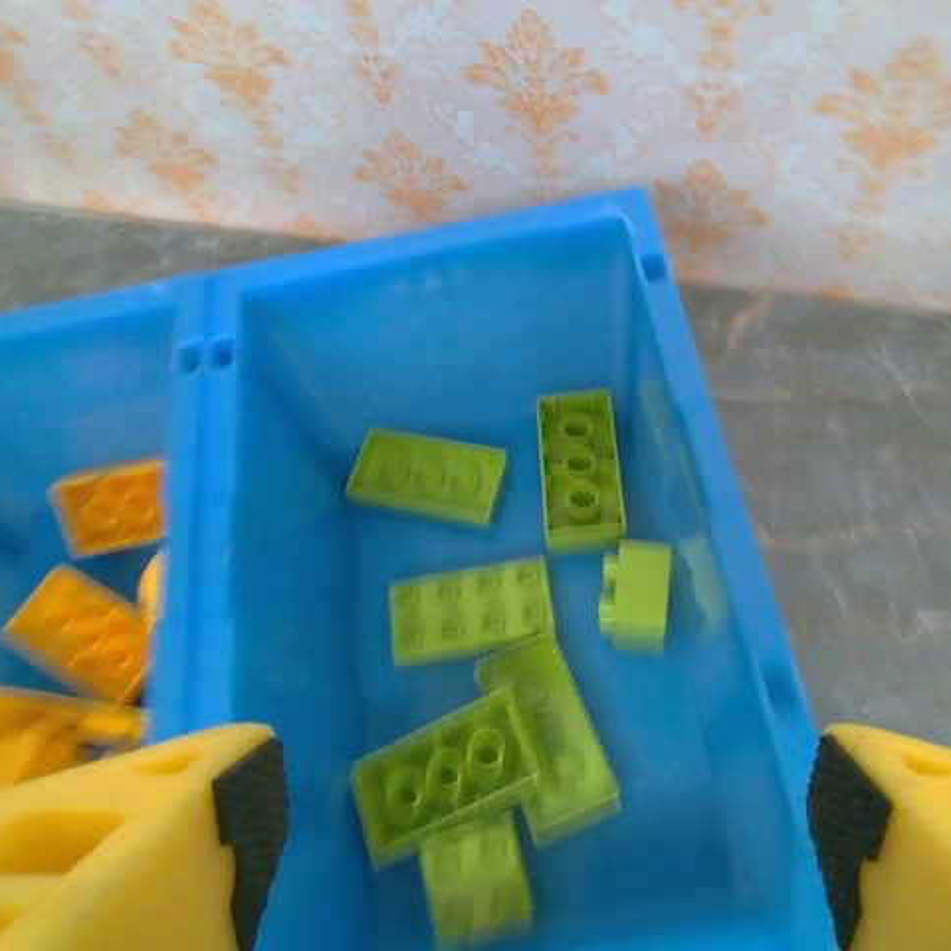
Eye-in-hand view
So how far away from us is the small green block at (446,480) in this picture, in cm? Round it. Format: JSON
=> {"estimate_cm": 33}
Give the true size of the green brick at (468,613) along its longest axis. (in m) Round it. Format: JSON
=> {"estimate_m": 0.06}
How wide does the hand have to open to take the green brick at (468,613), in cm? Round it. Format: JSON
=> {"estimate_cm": 3}
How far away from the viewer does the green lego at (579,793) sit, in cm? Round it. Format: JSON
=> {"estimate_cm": 26}
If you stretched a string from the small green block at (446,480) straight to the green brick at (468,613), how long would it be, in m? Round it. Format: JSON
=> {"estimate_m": 0.06}
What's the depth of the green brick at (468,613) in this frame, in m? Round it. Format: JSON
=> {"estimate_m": 0.30}
